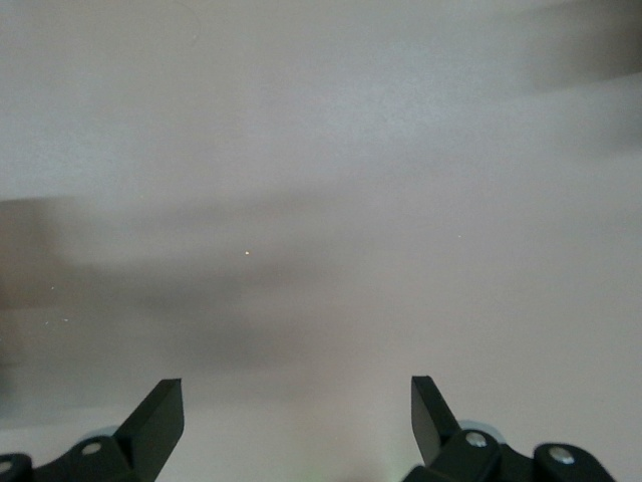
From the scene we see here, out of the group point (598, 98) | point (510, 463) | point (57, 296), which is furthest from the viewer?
point (57, 296)

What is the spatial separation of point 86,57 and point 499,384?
0.777 m

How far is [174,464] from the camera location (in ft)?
2.212

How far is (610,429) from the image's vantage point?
633 mm

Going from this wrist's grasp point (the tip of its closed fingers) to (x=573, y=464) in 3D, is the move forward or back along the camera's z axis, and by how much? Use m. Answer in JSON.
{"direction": "back", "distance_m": 0.072}

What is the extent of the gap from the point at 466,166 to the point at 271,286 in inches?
13.14

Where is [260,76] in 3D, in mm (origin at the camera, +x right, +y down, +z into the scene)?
(-85, -224, 523)

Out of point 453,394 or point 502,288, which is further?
point 453,394

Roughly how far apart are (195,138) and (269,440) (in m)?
0.504

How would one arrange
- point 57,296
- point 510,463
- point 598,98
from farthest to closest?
point 57,296, point 598,98, point 510,463

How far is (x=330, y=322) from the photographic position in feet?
1.979

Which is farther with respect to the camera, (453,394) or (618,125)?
(453,394)

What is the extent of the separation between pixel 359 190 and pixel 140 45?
35.5cm

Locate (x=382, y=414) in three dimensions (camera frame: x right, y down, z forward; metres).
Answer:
(0.098, 0.283, 0.639)

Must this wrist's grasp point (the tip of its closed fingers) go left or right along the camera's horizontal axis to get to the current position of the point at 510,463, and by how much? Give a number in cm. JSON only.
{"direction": "right", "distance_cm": 6.0}

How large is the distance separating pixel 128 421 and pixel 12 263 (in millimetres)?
633

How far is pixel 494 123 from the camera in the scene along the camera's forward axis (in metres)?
0.529

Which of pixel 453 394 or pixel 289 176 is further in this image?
pixel 453 394

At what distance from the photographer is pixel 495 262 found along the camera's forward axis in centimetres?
57.4

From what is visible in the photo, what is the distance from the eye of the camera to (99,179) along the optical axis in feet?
1.837

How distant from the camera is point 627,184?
54.2 cm

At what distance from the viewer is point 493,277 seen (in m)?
0.580

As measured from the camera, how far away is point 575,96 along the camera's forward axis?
518 millimetres

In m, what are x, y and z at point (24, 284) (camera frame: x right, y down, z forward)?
(-0.467, 0.066, 0.601)

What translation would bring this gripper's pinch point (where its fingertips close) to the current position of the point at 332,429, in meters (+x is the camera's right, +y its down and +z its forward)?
(0.026, 0.253, 0.484)

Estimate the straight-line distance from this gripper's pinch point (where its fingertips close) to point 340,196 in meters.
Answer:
0.415

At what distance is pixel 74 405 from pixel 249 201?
1.532 feet
